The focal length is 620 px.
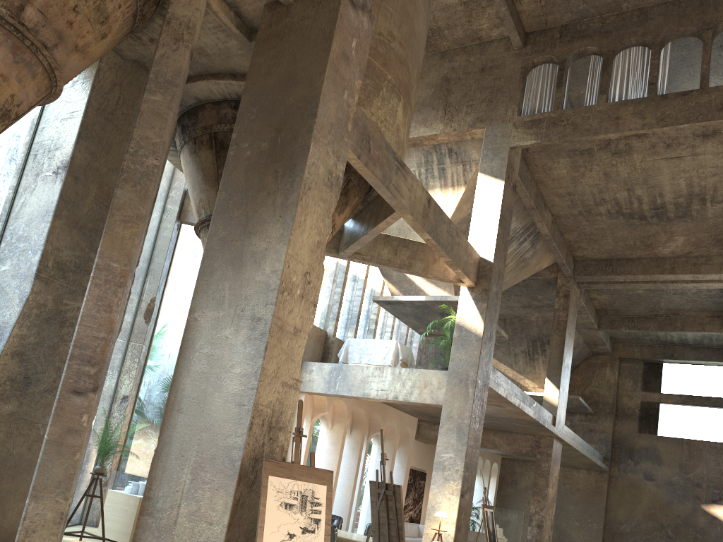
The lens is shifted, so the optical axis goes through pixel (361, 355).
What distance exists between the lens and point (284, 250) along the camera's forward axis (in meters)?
5.77

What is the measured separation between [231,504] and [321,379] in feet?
29.1

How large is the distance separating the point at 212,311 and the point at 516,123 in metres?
9.45

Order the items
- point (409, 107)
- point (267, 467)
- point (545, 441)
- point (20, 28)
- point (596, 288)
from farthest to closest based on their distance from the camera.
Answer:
point (596, 288)
point (545, 441)
point (409, 107)
point (20, 28)
point (267, 467)

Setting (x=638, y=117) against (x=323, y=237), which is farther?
(x=638, y=117)

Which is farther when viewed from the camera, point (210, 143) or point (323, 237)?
point (210, 143)

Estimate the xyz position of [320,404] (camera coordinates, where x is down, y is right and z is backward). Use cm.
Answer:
(123, -101, -1525)

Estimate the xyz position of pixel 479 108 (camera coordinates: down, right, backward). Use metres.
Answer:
(-5.37, 2.56, -13.51)

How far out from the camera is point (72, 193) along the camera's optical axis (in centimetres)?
768

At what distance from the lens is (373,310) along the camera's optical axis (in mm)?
17576

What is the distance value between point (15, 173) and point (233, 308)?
1279 inches

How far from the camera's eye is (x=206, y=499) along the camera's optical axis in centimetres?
543

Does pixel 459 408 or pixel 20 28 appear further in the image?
pixel 459 408

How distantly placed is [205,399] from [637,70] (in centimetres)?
1126

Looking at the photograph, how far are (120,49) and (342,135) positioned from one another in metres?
3.70

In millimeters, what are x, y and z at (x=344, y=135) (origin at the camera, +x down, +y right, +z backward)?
(-2291, -180, -6467)

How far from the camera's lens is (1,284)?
7.65m

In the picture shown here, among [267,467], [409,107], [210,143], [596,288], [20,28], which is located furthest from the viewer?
[596,288]

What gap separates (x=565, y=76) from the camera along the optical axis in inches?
506

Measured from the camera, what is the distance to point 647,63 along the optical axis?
1222cm

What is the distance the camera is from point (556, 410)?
716 inches

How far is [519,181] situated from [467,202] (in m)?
1.28

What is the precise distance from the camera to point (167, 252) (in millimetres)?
11447
